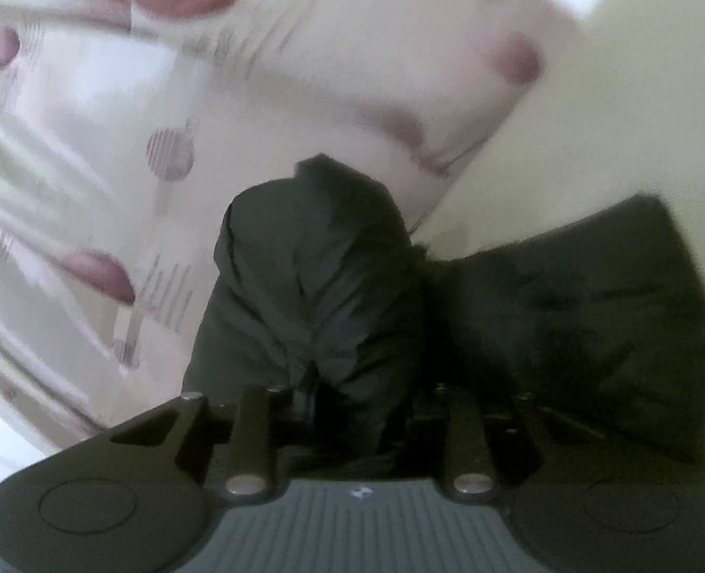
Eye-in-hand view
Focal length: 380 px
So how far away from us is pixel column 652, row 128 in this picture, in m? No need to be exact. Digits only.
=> 0.16
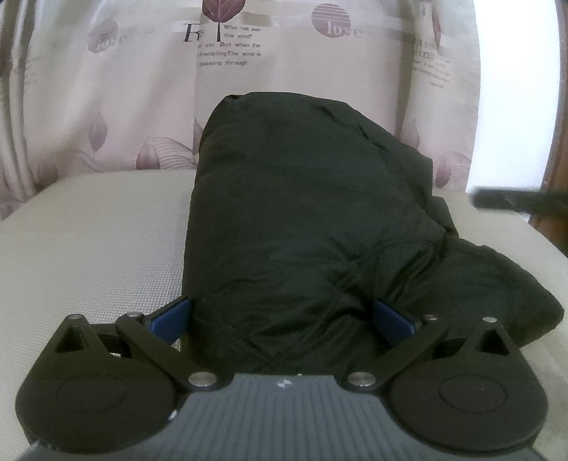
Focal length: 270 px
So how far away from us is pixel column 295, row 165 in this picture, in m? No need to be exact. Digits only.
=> 0.21
